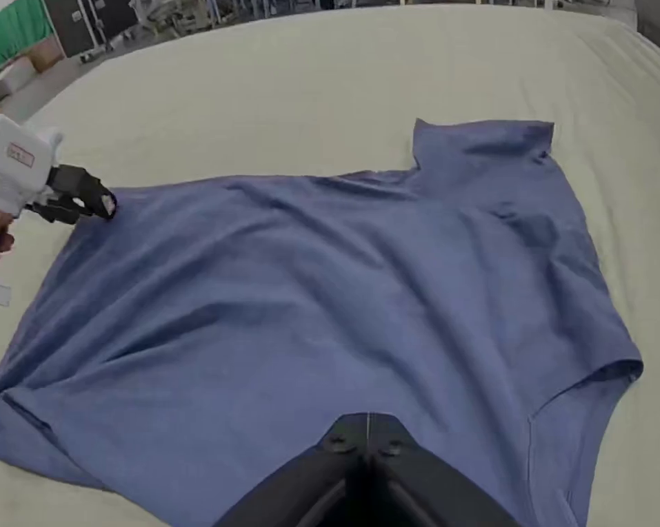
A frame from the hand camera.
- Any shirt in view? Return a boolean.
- True
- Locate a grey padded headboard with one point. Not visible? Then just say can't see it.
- can't see it
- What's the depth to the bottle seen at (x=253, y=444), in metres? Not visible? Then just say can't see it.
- can't see it
